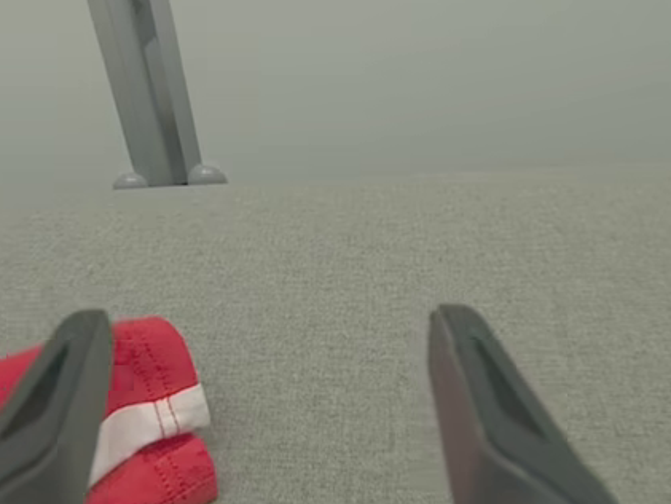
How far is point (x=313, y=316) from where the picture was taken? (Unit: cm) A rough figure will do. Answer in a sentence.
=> Looking through the camera, point (x=313, y=316) is about 33 cm away.
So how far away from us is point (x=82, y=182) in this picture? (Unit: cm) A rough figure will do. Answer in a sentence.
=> The depth of point (x=82, y=182) is 78 cm.
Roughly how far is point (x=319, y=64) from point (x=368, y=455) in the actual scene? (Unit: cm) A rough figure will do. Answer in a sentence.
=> The distance from point (x=319, y=64) to point (x=368, y=455) is 50 cm.
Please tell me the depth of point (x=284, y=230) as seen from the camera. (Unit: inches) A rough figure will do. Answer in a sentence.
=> Point (x=284, y=230) lies at roughly 16 in from the camera.
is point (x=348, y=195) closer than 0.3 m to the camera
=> No
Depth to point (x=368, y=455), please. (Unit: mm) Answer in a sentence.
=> Along the camera's viewing axis, point (x=368, y=455) is 261 mm out.
